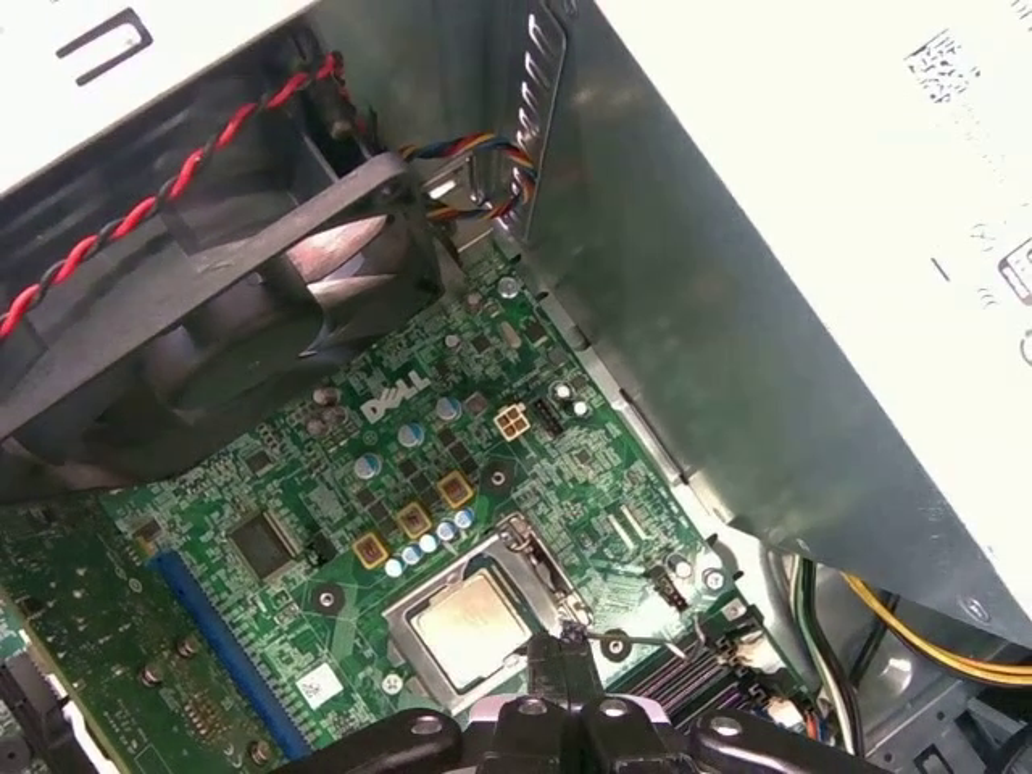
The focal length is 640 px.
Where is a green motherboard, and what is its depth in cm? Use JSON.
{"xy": [457, 500], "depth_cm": 22.6}
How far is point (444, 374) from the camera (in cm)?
23.5
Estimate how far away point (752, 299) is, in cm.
11.3
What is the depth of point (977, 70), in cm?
10.1
